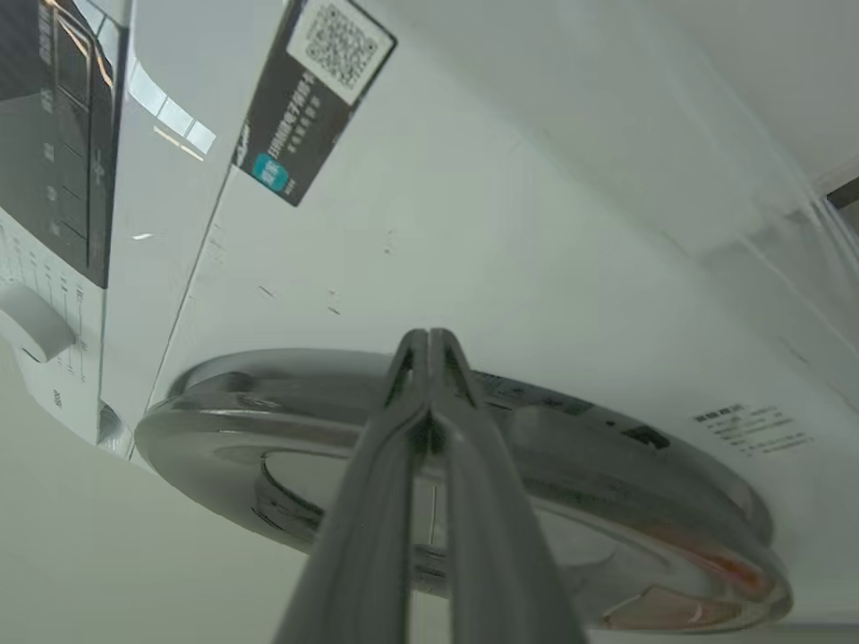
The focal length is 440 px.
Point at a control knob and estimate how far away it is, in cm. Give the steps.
Location: (28, 323)
Endpoints: (1, 289), (56, 355)
Span in the image = √((56 − 1)² + (355 − 289)²) = 86 px
Real span ≈ 5.1 cm
Distance = focal length × real span ÷ span in the image = 440 × 5.1 ÷ 86 = 26.1 cm
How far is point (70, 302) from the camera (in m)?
0.254
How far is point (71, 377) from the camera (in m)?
0.337
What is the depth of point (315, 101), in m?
0.129
